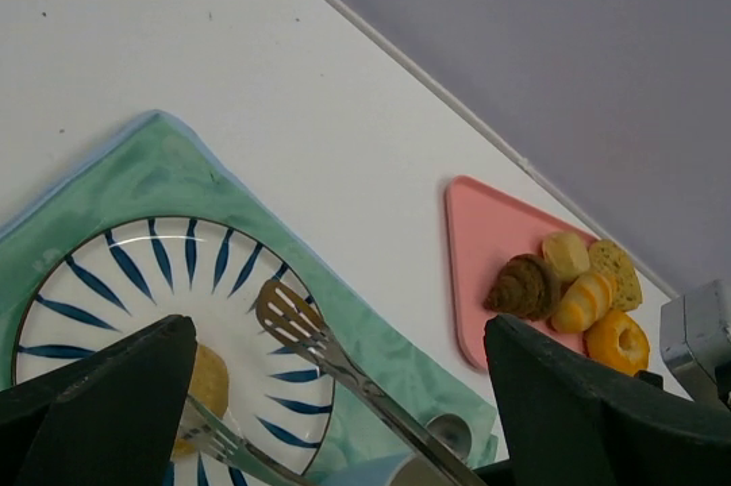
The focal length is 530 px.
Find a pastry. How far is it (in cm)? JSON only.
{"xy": [610, 259], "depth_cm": 68.4}
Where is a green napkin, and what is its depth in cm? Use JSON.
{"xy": [157, 169], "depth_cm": 36.4}
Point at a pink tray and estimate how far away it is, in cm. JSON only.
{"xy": [493, 227], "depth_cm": 60.3}
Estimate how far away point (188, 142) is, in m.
0.387
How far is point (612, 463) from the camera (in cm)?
8.0
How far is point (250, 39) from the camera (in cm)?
48.4
